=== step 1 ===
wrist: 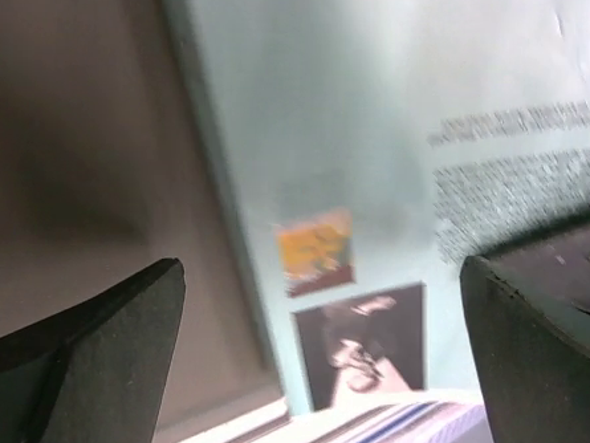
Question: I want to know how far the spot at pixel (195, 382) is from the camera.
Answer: Approx. 190 mm.

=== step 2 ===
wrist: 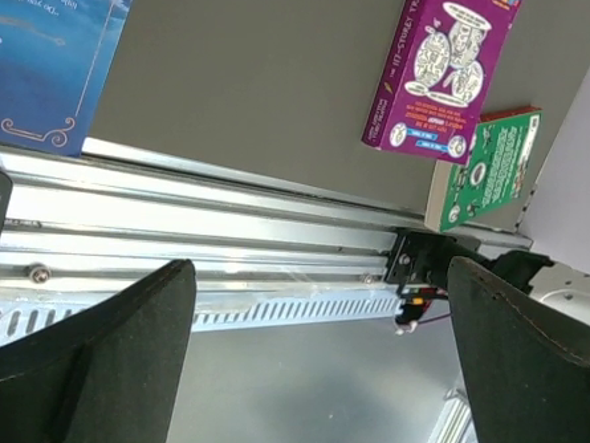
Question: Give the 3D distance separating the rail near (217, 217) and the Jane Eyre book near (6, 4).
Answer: Approx. 211 mm.

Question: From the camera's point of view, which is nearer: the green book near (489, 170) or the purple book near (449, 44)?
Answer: The purple book.

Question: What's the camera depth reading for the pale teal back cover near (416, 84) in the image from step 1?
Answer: Approx. 136 mm.

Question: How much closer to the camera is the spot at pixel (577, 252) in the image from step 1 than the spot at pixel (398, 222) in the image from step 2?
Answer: 432 mm.

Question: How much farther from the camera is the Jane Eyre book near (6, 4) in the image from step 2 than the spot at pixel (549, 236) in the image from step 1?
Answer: 88 mm.

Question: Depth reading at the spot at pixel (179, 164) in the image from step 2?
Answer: Approx. 374 mm.

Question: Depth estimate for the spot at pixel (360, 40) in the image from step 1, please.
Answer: Approx. 127 mm.

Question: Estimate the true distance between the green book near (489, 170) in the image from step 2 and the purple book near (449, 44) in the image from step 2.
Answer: Approx. 215 mm.

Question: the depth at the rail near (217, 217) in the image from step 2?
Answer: Approx. 415 mm.

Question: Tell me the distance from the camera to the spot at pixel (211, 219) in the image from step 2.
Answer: Approx. 412 mm.

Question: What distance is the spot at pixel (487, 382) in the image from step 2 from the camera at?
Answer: Approx. 113 mm.

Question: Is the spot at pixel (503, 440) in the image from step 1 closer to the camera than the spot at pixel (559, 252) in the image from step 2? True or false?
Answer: True.

